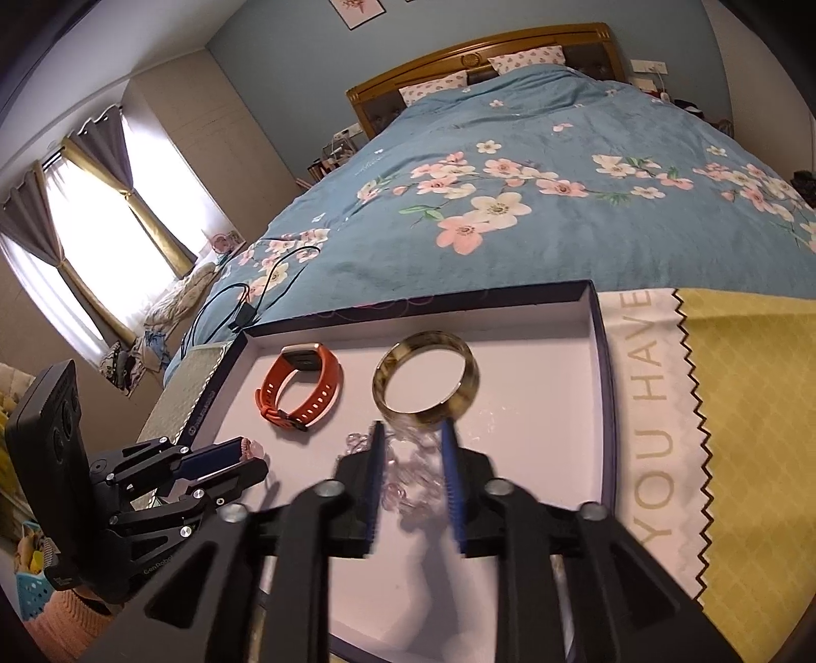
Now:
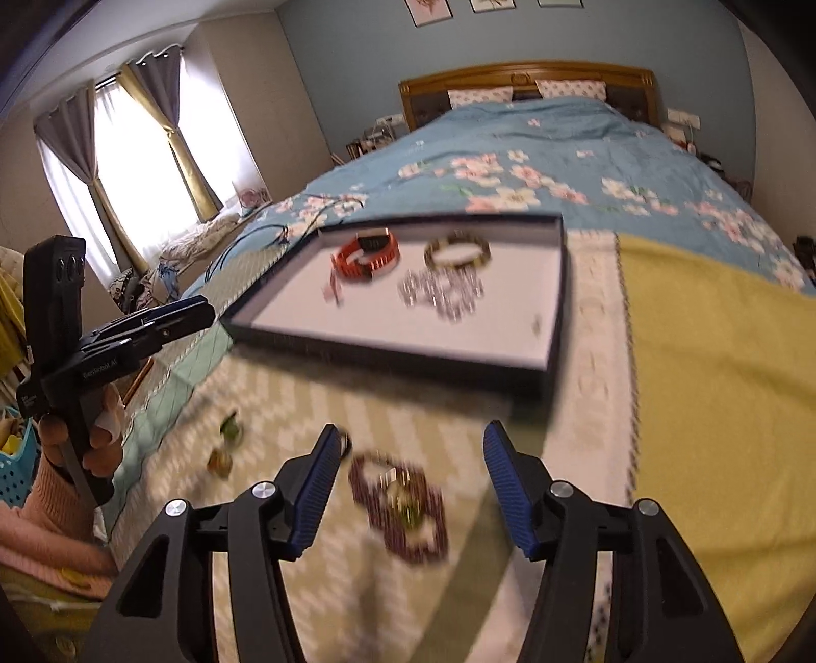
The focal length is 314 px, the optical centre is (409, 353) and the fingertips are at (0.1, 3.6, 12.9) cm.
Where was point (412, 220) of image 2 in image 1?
[353, 310]
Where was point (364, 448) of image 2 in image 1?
out of view
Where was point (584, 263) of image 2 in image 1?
[632, 361]
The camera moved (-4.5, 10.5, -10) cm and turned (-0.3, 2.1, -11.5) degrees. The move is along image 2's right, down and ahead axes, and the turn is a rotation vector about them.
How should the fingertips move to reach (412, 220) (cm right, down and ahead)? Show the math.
In image 1: (353, 310)
Lens distortion: too large to triangulate
Depth ≈ 31.7 cm
Right of the camera ≈ 0.3 cm
Down from the camera ≈ -14.4 cm
From the fingertips = (right, down, depth) - fingertips = (0.3, -14.4, 31.7) - (0.1, 3.6, 12.9) = (0.2, -18.0, 18.8) cm
Would the fingertips close on that exact spot? no
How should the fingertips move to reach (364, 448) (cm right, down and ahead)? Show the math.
In image 1: out of view, so can't triangulate
Depth ≈ 17.3 cm
Right of the camera ≈ -2.6 cm
Down from the camera ≈ 5.5 cm
From the fingertips = (right, down, depth) - fingertips = (-2.6, 5.5, 17.3) - (0.1, 3.6, 12.9) = (-2.7, 1.9, 4.4) cm
Would the fingertips close on that exact spot? no
